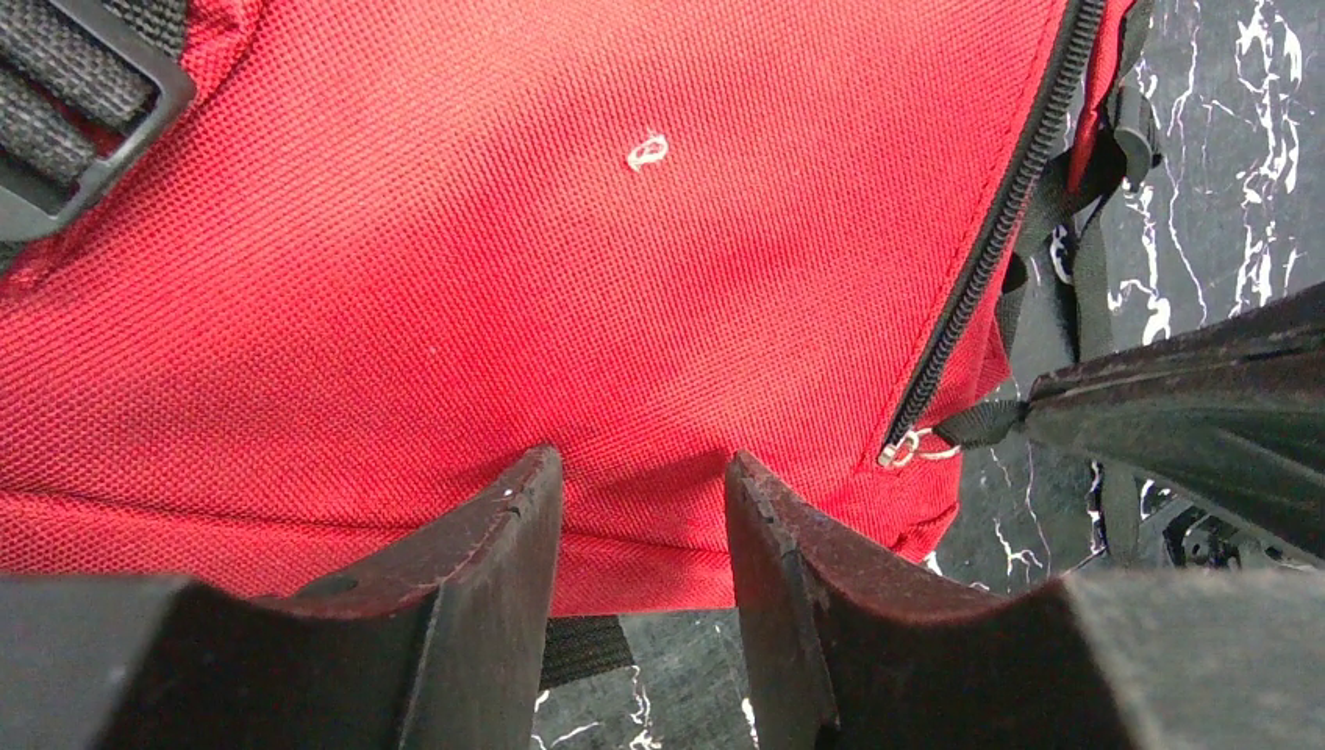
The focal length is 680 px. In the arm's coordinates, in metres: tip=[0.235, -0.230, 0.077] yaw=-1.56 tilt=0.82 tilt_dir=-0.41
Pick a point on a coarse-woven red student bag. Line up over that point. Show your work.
Coarse-woven red student bag: pixel (605, 227)
Going straight down, the gripper lands at: (639, 461)
Offset right in the image ≈ -0.013 m
Offset up in the image ≈ 0.049 m
Image right, in the arm's axes = (cos(yaw), sin(yaw)) = (cos(-1.56), sin(-1.56)) = (0.011, -1.000)
Image up, in the arm's axes = (-sin(yaw), cos(yaw)) = (1.000, 0.011)
Move = offset right × image right + offset up × image up = -0.013 × (0.011, -1.000) + 0.049 × (1.000, 0.011) = (0.049, 0.014) m
New position = tip + move = (0.235, -0.230) + (0.049, 0.014) = (0.284, -0.216) m
Distance to move = √(0.049² + 0.014²) = 0.051 m
Lined up before moving (within 0.02 m)? 0.051 ≥ 0.02, so no
